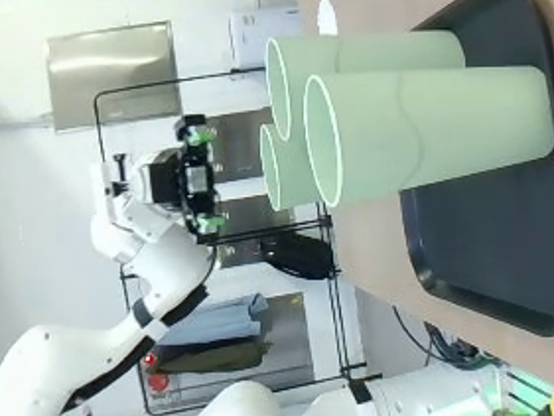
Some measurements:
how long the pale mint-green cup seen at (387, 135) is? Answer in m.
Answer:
My estimate is 0.17 m.
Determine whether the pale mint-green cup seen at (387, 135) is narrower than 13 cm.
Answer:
yep
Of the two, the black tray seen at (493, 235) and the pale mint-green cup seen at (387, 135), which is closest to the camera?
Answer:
The pale mint-green cup, it seems.
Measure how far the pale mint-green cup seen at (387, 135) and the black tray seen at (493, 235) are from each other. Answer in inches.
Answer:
Close to 8 in.
